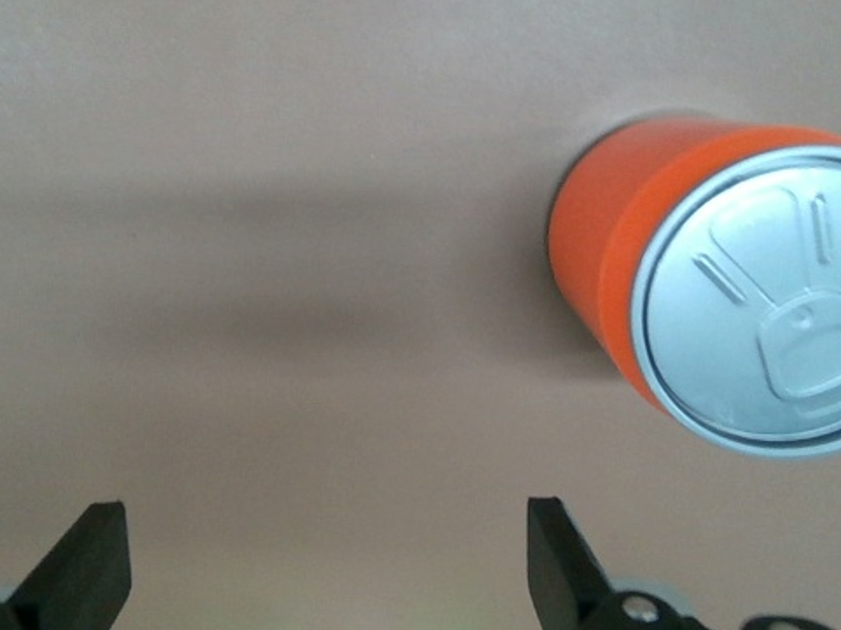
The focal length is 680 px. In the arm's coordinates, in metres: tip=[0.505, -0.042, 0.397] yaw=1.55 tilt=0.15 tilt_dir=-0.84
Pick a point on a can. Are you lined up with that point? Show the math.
Can: at (740, 259)
Going straight down, the gripper lands at: (410, 226)
Error right in the image ≈ 0.177 m
Error up in the image ≈ 0.018 m (measured in the arm's xy plane; from this camera angle, the point appears below the landing spot)
Image right, in the arm's axes = (cos(yaw), sin(yaw)) = (cos(1.55), sin(1.55)) = (0.021, 1.000)
Image up, in the arm's axes = (-sin(yaw), cos(yaw)) = (-1.000, 0.021)
Move = error right * image right + error up * image up = 0.177 * (0.021, 1.000) + 0.018 * (-1.000, 0.021) = (-0.014, 0.177) m
Goal = tip + move = (0.505, -0.042) + (-0.014, 0.177) = (0.491, 0.135) m
Length of the move = sqrt((-0.014)^2 + 0.177^2) = 0.178 m
Lined up (within 0.02 m)? 0.178 >= 0.02, so no
